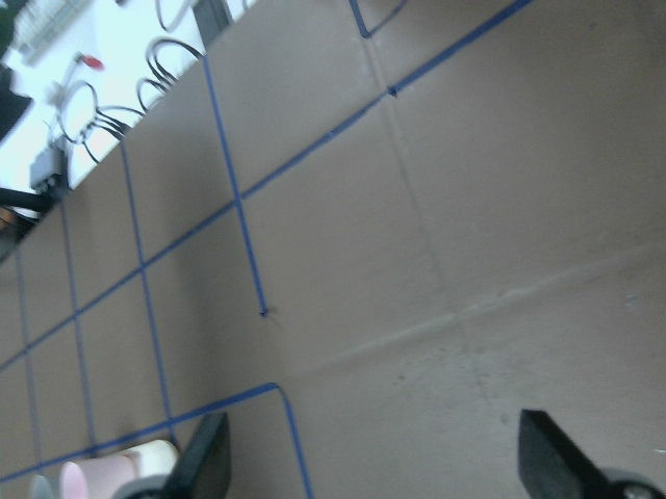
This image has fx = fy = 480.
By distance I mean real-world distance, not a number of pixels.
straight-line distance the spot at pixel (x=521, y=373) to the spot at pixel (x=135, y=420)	58 cm.
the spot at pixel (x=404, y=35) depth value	49 cm.
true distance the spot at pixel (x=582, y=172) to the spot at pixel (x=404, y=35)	23 cm.
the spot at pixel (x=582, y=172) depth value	38 cm.
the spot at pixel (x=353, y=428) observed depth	49 cm.
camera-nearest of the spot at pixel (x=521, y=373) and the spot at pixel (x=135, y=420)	The spot at pixel (x=521, y=373).
